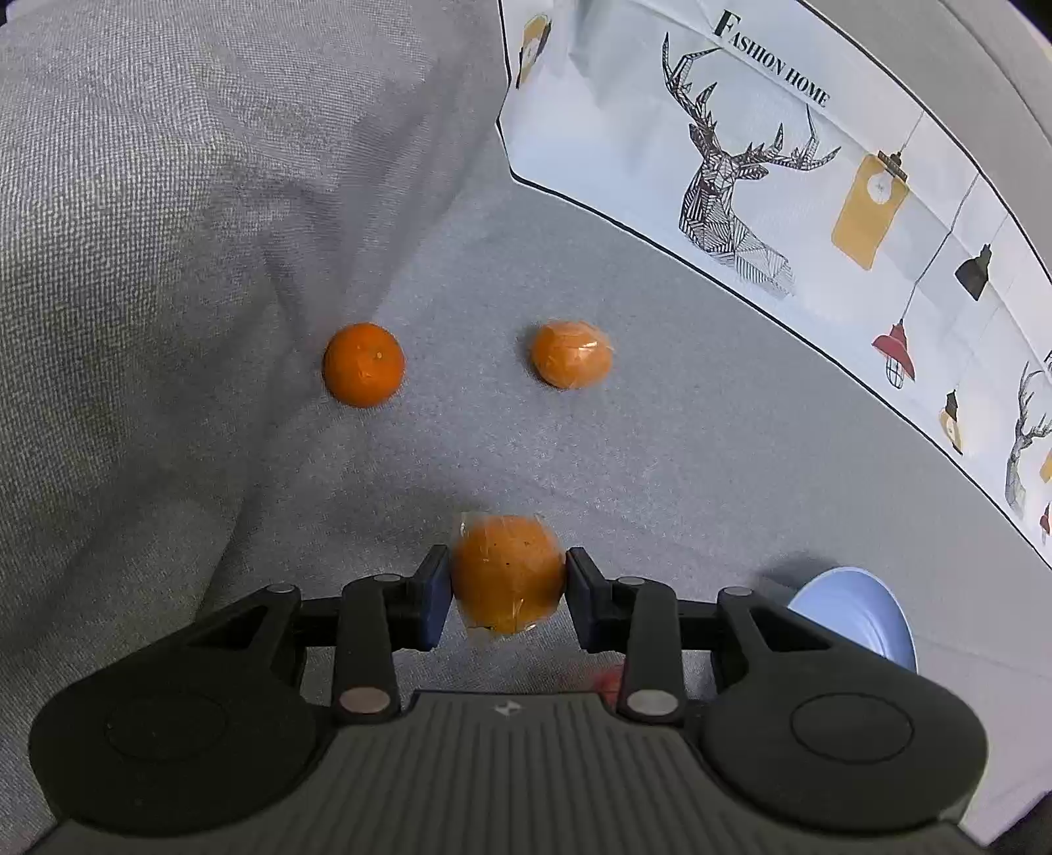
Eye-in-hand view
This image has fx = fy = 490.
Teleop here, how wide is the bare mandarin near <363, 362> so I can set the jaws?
3.8 cm wide.

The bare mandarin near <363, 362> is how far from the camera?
About 20.2 cm from the camera.

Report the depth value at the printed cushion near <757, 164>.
Roughly 34.5 cm.

